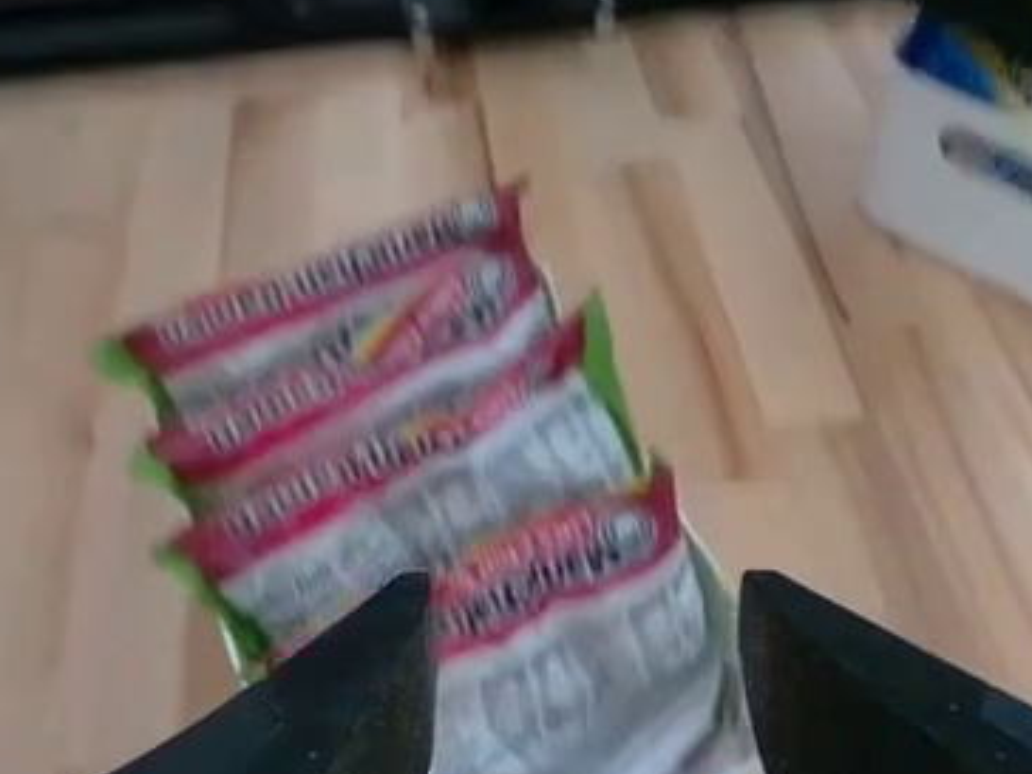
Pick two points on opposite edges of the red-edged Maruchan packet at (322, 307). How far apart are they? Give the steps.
Real size ≈ 3.1 cm
Opposite edges: (305, 262), (342, 360)
Apparent size = sqrt((342 - 305)^2 + (360 - 262)^2) = 105 px
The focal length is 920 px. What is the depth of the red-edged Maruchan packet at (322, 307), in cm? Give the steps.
Distance = focal length * real size / apparent size = 920 * 3.1 / 105 = 27.2 cm
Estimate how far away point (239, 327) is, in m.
0.268
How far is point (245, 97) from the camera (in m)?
0.514
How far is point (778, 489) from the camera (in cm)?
35.8
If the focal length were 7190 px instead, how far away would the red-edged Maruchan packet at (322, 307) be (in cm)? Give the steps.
Distance = focal length * real size / apparent size = 7190 * 3.1 / 105 = 212.3 cm
